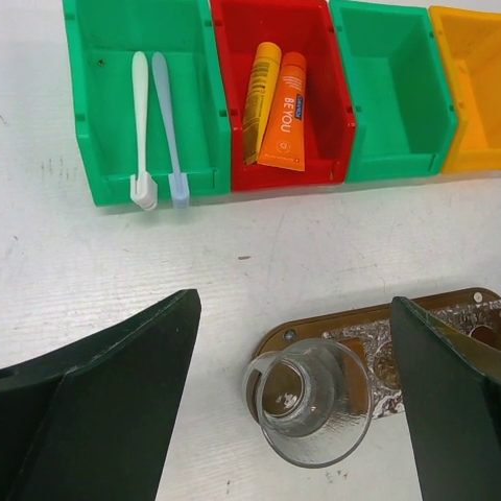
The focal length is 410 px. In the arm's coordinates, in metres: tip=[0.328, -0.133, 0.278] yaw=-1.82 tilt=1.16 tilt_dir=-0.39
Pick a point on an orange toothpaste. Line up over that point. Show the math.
Orange toothpaste: at (285, 115)
Spot straight below the gripper: (217, 337)
Error right in the picture ≈ 0.047 m
Error up in the picture ≈ 0.218 m
Picture right, in the arm's axes = (cos(yaw), sin(yaw)) = (cos(-1.82), sin(-1.82)) = (-0.247, -0.969)
Picture up, in the arm's axes = (-sin(yaw), cos(yaw)) = (0.969, -0.247)
Move = error right × picture right + error up × picture up = 0.047 × (-0.247, -0.969) + 0.218 × (0.969, -0.247) = (0.200, -0.099) m
Target = tip + move = (0.328, -0.133) + (0.200, -0.099) = (0.528, -0.232) m
Distance to move = √(0.200² + (-0.099)²) = 0.223 m
Lined up before moving (within 0.02 m)? 0.223 ≥ 0.02, so no
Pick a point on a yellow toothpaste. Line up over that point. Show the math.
Yellow toothpaste: at (260, 96)
Spot straight below the gripper: (217, 337)
Error right in the picture ≈ 0.022 m
Error up in the picture ≈ 0.239 m
Picture right, in the arm's axes = (cos(yaw), sin(yaw)) = (cos(-1.82), sin(-1.82)) = (-0.247, -0.969)
Picture up, in the arm's axes = (-sin(yaw), cos(yaw)) = (0.969, -0.247)
Move = error right × picture right + error up × picture up = 0.022 × (-0.247, -0.969) + 0.239 × (0.969, -0.247) = (0.226, -0.080) m
Target = tip + move = (0.328, -0.133) + (0.226, -0.080) = (0.554, -0.213) m
Distance to move = √(0.226² + (-0.080)²) = 0.240 m
Lined up before moving (within 0.02 m)? 0.240 ≥ 0.02, so no
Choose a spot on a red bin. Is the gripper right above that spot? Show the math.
Red bin: at (330, 94)
Spot straight below the gripper: (217, 337)
Error right in the picture ≈ 0.088 m
Error up in the picture ≈ 0.241 m
Picture right, in the arm's axes = (cos(yaw), sin(yaw)) = (cos(-1.82), sin(-1.82)) = (-0.247, -0.969)
Picture up, in the arm's axes = (-sin(yaw), cos(yaw)) = (0.969, -0.247)
Move = error right × picture right + error up × picture up = 0.088 × (-0.247, -0.969) + 0.241 × (0.969, -0.247) = (0.212, -0.145) m
Target = tip + move = (0.328, -0.133) + (0.212, -0.145) = (0.540, -0.278) m
Distance to move = √(0.212² + (-0.145)²) = 0.257 m
Lined up (within 0.02 m)? 0.257 ≥ 0.02, so no
